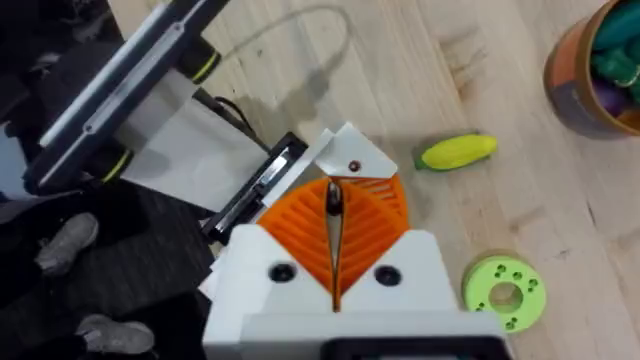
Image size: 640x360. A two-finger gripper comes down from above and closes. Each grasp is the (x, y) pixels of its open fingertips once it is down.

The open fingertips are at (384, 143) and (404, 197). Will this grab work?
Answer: No

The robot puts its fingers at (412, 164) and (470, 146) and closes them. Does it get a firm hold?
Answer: No

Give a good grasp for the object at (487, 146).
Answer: [[446, 130], [457, 174]]

